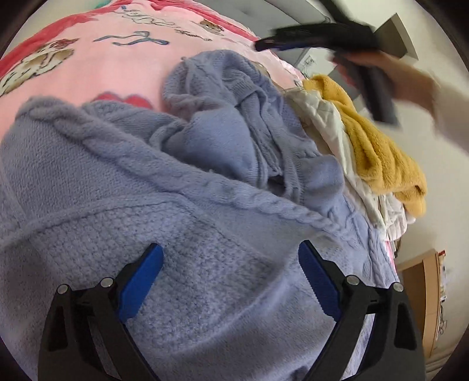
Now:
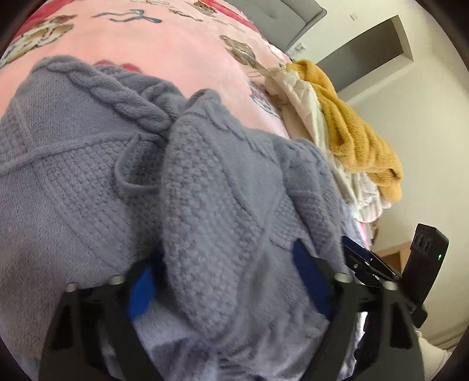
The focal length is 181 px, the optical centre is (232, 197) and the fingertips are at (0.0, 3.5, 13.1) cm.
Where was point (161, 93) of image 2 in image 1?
[175, 133]
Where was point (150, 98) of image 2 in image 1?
[163, 140]
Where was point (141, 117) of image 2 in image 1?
[152, 174]
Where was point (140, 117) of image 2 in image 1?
[151, 174]
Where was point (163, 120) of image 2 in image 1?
[181, 175]
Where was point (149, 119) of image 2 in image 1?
[163, 176]
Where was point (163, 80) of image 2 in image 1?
[176, 118]
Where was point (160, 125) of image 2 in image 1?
[179, 182]
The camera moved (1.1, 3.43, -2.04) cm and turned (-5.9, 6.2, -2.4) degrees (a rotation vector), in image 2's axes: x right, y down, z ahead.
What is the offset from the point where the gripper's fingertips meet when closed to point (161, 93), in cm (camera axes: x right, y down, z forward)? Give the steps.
Same point in image 1: (175, 133)
Lens distortion: too large to triangulate
Estimated depth ~ 14.0 cm
Right of the camera ~ -6.7 cm
Down from the camera ~ -9.9 cm
From the fingertips = (right, down, depth) - fingertips = (-6.7, -9.9, 14.0) - (0.0, 3.5, 13.1) = (-6.7, -13.4, 0.9) cm
Would the fingertips close on that exact spot? no
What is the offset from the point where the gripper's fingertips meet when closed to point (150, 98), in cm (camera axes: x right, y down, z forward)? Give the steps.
Same point in image 1: (163, 140)
Lens distortion: too large to triangulate
Estimated depth ~ 13.8 cm
Right of the camera ~ -7.7 cm
Down from the camera ~ -9.4 cm
From the fingertips = (right, down, depth) - fingertips = (-7.7, -9.4, 13.8) - (0.0, 3.5, 13.1) = (-7.7, -12.9, 0.7) cm
Would the fingertips close on that exact spot? no
